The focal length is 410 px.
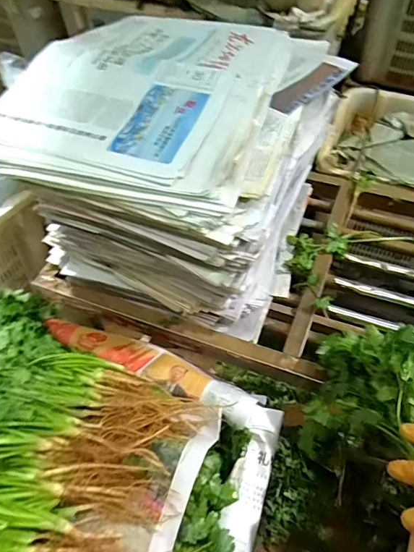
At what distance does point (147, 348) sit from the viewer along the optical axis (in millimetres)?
573

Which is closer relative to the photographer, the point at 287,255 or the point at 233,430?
the point at 233,430

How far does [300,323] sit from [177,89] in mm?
362

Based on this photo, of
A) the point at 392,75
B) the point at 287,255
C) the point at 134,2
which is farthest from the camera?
the point at 392,75

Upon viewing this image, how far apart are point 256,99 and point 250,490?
1.472 ft

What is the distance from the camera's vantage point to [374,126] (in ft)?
3.865

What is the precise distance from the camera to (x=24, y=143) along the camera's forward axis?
48.3cm

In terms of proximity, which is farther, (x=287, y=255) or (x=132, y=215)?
(x=287, y=255)

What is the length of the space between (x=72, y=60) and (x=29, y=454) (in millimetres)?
493

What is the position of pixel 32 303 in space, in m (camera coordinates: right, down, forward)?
(-0.237, 0.037, 0.565)

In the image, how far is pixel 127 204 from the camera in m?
0.446

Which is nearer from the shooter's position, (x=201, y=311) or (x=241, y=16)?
(x=201, y=311)

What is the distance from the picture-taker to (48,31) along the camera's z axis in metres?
1.063

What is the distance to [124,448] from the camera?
16.26 inches

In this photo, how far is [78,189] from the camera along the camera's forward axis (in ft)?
1.489

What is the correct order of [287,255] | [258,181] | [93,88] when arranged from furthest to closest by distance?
[287,255], [93,88], [258,181]

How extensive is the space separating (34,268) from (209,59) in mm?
701

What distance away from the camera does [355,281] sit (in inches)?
26.25

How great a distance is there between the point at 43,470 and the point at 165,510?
128mm

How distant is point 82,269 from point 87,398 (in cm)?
23.9

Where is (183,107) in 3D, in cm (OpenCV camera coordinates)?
(-2.8, -20.2, 50.1)

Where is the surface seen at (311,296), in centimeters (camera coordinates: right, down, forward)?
(16.2, 3.3, 63.7)

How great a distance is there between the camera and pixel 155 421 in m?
0.438
